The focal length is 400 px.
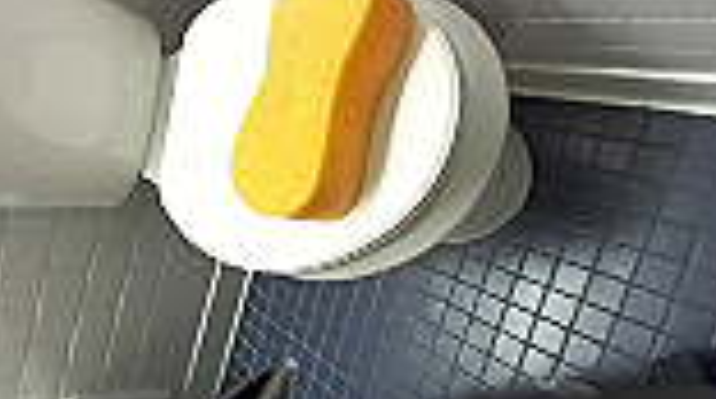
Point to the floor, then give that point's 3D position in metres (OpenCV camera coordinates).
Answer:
(580, 291), at (0.347, 0.143, 0.626)

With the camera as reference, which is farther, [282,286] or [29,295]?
[282,286]

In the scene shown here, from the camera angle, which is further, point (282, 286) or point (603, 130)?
point (282, 286)

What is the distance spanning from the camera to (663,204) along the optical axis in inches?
22.57

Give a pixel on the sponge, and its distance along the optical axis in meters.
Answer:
(318,94), 0.321 meters

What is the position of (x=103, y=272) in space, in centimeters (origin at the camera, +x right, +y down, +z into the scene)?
(-56.5, 16.3, 87.3)

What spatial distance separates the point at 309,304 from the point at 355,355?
0.180 metres

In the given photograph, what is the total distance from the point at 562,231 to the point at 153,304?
93.3 centimetres

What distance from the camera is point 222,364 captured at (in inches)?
47.39

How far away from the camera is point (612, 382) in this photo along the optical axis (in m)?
0.586

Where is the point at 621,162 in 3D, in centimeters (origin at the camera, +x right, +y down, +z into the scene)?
(39.8, -5.5, 60.9)

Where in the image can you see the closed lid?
(433,144)

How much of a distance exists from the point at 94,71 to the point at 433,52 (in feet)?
1.670

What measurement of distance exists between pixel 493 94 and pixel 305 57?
16.5 cm

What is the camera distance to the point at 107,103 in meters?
0.598

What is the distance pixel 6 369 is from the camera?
0.788 meters

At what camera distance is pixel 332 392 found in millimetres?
924

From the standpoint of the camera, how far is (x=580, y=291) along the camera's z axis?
24.66 inches

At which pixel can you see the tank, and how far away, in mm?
(57,94), 546 mm

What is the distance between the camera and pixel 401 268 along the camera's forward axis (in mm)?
838
